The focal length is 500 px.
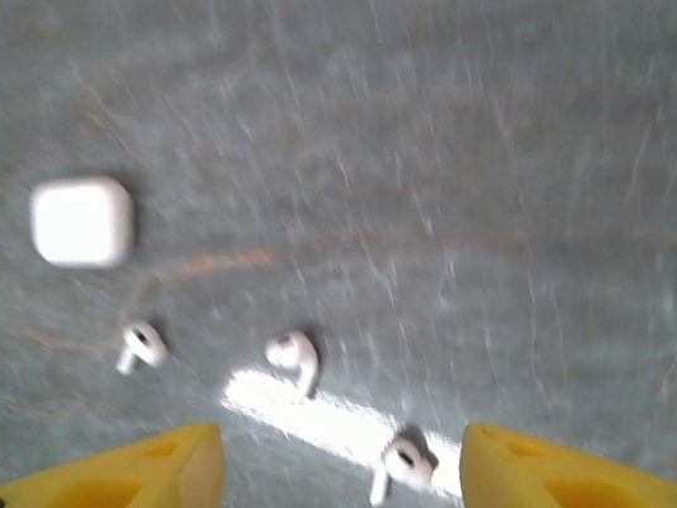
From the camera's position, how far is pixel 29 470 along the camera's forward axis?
0.294 meters

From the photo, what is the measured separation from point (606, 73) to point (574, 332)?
95 millimetres

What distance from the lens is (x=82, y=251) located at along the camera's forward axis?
254mm

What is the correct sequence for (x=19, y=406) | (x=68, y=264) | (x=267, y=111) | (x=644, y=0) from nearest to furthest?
(x=644, y=0), (x=267, y=111), (x=68, y=264), (x=19, y=406)

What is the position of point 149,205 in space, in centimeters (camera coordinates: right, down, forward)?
(-9.9, -2.5, 25.9)

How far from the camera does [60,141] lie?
284 millimetres

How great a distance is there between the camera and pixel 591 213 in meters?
0.181

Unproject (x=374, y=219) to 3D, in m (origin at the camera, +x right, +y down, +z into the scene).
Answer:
(0.015, -0.015, 0.212)

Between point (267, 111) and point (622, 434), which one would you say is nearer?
point (622, 434)

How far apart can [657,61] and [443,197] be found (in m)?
0.087

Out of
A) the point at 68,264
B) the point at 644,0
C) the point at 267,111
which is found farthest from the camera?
the point at 68,264

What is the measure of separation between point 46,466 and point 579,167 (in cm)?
32.2

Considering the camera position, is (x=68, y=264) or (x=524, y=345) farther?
(x=68, y=264)

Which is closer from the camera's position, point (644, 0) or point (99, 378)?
point (644, 0)

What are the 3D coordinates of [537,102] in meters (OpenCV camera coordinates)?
(0.075, -0.057, 0.188)

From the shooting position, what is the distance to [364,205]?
0.702ft

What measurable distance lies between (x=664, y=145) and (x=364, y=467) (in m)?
0.171

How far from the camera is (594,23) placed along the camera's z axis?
180 mm

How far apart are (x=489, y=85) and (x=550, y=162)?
1.51 inches

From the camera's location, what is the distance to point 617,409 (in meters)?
0.177

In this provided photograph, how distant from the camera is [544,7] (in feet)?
0.613

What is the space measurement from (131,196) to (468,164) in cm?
17.4

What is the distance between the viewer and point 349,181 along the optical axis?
0.711 feet
